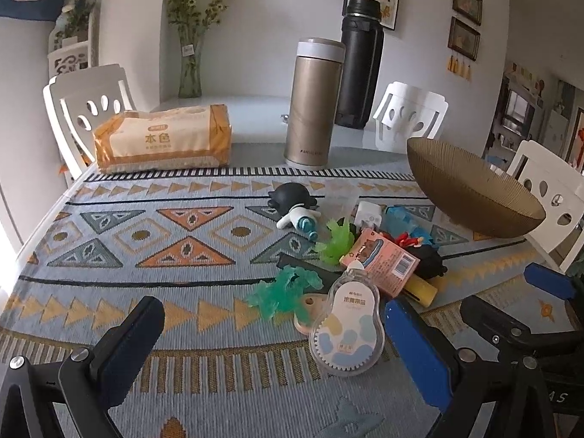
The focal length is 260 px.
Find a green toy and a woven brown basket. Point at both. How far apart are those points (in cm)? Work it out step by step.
Green toy: at (331, 250), depth ≈ 22.4 cm
Woven brown basket: at (490, 204), depth ≈ 22.3 cm
Offset across the image ≈ 20.2 cm
Depth offset = 22.4 - 22.3 = 0.1 cm
Total distance = √(offset across the image² + depth offset²) = √(20.2² + 0.1²) = 20.2 cm
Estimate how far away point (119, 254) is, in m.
0.21
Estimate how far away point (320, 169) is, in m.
0.40
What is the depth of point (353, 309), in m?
0.15
